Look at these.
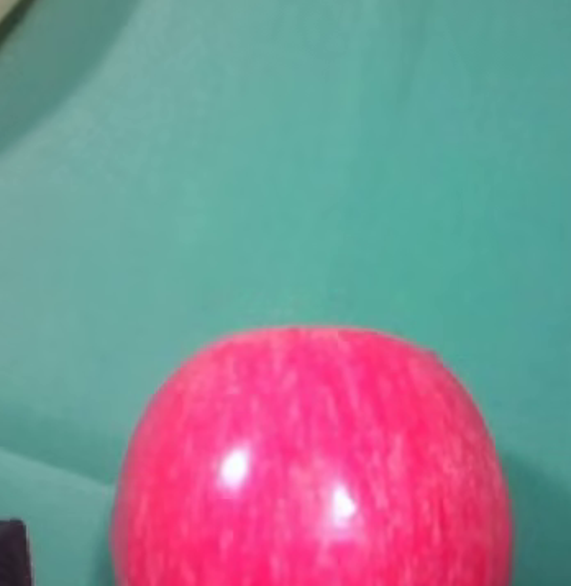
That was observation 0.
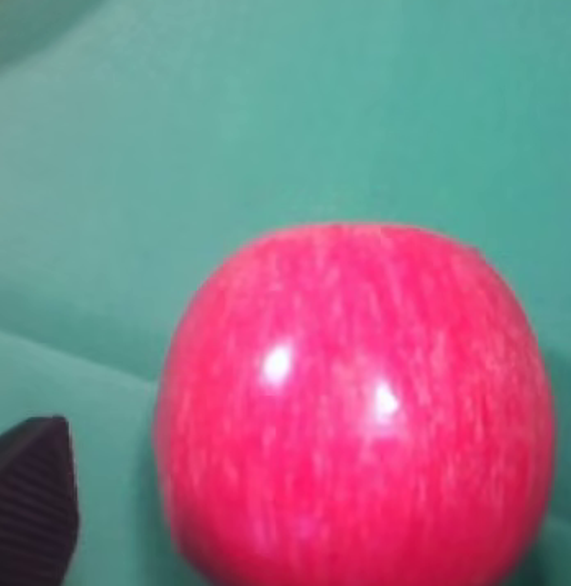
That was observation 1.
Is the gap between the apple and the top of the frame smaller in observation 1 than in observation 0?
yes
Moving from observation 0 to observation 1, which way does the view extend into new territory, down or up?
down
